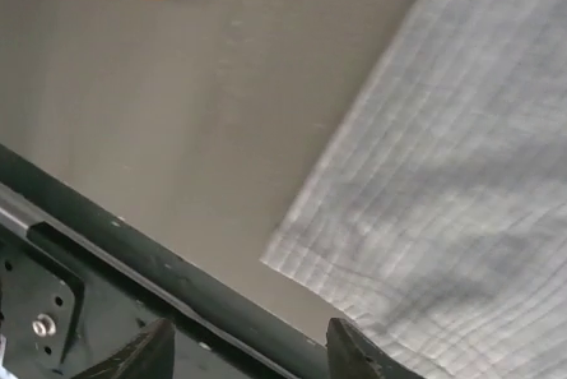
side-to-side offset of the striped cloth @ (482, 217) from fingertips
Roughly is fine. 9cm to the right.
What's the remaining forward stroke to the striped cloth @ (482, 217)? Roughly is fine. 5cm ahead.
